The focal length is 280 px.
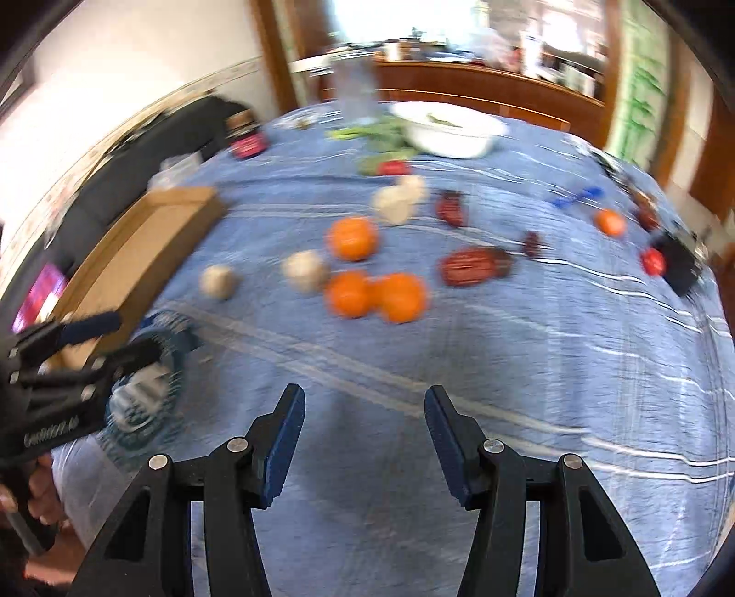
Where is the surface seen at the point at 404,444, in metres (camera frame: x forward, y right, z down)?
(0.145, 0.023, 0.071)

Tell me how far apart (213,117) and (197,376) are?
1.329 meters

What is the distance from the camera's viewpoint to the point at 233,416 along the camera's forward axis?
16.5cm

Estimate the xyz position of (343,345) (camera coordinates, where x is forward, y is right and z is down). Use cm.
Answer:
(18.6, -1.3, 1.9)

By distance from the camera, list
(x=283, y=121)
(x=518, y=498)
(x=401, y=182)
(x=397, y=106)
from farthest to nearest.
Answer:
(x=283, y=121)
(x=397, y=106)
(x=401, y=182)
(x=518, y=498)

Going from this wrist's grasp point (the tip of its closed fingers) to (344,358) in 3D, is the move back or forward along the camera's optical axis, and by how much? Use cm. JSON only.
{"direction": "forward", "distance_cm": 5.1}

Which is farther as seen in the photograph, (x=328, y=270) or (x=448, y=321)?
(x=328, y=270)

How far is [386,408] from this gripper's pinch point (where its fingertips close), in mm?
36

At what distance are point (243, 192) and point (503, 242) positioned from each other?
1.075 ft

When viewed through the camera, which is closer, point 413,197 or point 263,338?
point 263,338

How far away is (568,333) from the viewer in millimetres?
164

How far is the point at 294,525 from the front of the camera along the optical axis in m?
0.123

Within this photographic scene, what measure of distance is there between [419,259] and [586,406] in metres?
0.167

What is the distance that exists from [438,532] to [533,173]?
392 mm

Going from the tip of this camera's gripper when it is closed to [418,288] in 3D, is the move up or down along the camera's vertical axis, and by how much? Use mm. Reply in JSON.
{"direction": "up", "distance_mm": 55}

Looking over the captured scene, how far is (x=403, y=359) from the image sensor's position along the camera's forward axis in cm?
17.5

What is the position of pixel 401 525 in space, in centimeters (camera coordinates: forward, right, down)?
(11.8, 2.0, 11.0)

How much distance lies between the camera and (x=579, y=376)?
14.5 cm

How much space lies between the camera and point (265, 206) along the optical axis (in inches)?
11.91

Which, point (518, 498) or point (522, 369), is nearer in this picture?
point (518, 498)

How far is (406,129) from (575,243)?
0.252m

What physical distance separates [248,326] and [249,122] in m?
0.399

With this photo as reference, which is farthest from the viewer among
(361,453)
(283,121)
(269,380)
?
(283,121)

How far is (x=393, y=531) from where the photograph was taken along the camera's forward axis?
0.117 meters

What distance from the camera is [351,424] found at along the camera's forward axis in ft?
0.511

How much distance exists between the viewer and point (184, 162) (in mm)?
692

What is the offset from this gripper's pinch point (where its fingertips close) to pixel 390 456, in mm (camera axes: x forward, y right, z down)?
(13, 14, 41)
